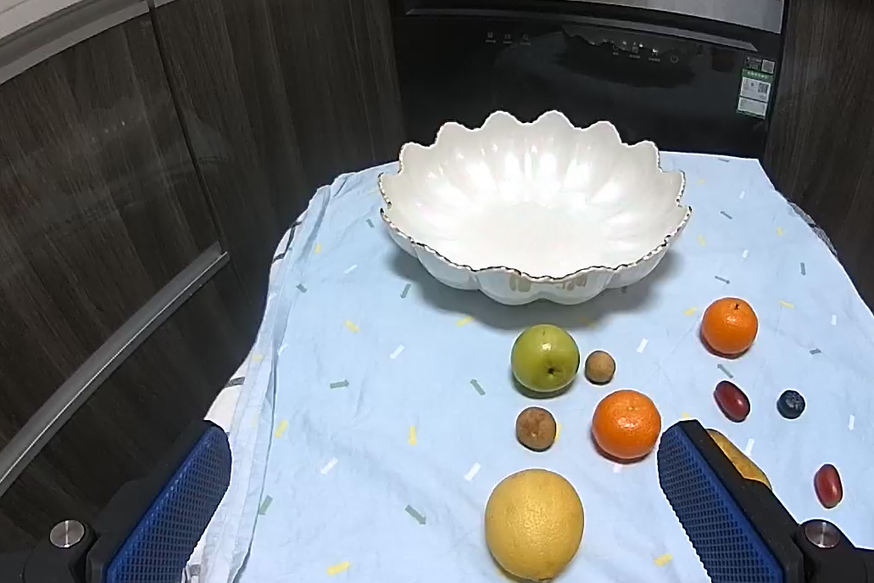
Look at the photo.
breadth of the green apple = 0.047 meters
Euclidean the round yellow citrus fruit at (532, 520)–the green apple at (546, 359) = 0.125 meters
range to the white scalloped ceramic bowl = 0.530 meters
